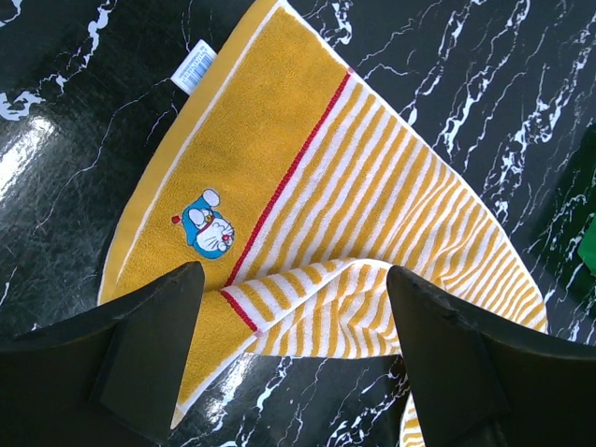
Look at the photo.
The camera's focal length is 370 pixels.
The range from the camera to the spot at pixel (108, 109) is 22.9 cm.
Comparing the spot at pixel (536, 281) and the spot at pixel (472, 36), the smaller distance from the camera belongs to the spot at pixel (472, 36).
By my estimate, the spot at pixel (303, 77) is 28.0 cm from the camera.
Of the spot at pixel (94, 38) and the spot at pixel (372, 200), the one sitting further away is the spot at pixel (372, 200).
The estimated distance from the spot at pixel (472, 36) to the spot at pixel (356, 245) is 24.0 cm.
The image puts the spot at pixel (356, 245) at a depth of 33.2 cm.
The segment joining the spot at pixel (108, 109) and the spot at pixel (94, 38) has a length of 4.1 cm.
